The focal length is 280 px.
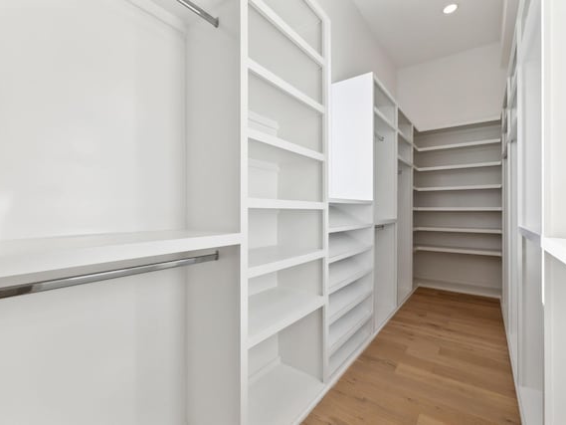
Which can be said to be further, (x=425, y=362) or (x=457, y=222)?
(x=457, y=222)

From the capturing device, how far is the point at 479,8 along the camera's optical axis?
9.33 ft

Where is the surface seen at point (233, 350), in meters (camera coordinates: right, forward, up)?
(-0.19, 1.05, -0.51)

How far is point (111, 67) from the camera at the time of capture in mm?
990

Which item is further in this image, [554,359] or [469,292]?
[469,292]

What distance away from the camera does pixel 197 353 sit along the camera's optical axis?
1.18 m

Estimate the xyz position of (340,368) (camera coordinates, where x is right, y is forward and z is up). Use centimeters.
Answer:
(34, 170, -93)

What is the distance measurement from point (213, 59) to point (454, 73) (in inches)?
146

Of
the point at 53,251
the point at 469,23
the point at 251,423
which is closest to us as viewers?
the point at 53,251

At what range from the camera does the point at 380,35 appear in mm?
3253

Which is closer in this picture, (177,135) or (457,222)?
(177,135)

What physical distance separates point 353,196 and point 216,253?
4.50 feet

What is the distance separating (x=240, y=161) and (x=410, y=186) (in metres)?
2.64

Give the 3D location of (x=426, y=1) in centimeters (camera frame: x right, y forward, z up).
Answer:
(136, 273, 201)

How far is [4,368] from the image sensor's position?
0.76 meters

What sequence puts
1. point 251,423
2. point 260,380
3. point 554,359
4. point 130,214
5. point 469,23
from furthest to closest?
point 469,23, point 260,380, point 251,423, point 130,214, point 554,359

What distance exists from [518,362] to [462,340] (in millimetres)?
617

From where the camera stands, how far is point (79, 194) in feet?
2.97

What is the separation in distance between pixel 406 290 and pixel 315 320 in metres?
2.08

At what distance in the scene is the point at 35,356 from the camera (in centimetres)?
81

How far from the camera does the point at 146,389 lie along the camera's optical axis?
1.09 metres

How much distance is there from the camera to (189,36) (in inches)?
47.6

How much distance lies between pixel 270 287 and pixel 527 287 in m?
1.30
